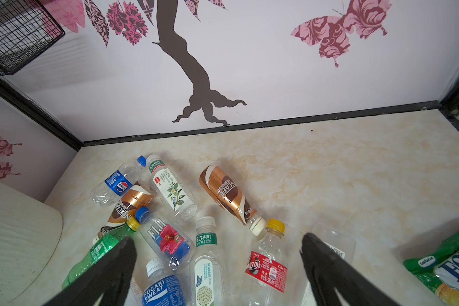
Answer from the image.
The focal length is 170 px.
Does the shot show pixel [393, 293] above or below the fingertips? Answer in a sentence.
In the shot, pixel [393, 293] is below the fingertips.

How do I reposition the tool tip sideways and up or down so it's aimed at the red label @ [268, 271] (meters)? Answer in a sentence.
The offset is 0.079 meters to the right and 0.188 meters down.

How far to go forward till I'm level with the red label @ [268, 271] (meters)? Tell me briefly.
0.089 meters forward.

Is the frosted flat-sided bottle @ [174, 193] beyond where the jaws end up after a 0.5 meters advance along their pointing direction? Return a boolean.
false

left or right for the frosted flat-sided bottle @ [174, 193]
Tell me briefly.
Left.

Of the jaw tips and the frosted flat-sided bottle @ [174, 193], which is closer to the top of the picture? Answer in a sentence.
The frosted flat-sided bottle @ [174, 193] is closer to the top edge than the jaw tips.

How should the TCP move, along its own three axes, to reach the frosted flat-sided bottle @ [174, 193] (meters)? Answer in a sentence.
Using the gripper's own axes, the move from the fingertips to the frosted flat-sided bottle @ [174, 193] is 0.091 meters to the left, 0.171 meters down and 0.234 meters forward.

